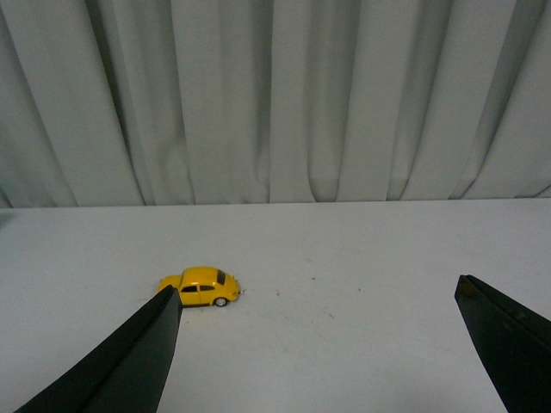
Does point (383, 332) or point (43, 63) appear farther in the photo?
point (43, 63)

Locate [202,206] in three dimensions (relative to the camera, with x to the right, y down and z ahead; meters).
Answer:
(-0.147, -0.007, 0.693)

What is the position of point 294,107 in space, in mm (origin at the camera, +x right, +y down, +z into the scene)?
(30, -164, 541)

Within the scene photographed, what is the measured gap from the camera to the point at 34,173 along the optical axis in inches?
23.93

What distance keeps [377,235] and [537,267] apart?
9.41 inches

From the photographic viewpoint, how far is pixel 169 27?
0.492 meters

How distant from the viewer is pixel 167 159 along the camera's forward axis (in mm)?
606

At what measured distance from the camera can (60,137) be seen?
553 mm

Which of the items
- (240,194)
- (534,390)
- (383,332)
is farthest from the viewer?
(240,194)

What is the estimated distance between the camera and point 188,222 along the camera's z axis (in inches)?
25.53

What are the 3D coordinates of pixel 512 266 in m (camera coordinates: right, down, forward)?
(0.361, 0.085, 0.518)

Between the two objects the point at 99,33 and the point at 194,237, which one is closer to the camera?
the point at 99,33

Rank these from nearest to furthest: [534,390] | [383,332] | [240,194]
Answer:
[534,390], [383,332], [240,194]

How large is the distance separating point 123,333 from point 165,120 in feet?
1.772

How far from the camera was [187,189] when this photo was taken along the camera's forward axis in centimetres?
64.0

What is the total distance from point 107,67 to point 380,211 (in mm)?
535

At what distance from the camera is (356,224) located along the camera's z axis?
24.76 inches

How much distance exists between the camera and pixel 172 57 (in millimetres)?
514

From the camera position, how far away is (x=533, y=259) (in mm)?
534

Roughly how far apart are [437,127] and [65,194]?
0.671 meters

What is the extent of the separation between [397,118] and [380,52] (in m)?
0.110

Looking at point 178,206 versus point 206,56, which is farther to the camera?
point 178,206

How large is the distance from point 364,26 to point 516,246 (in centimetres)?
43.3
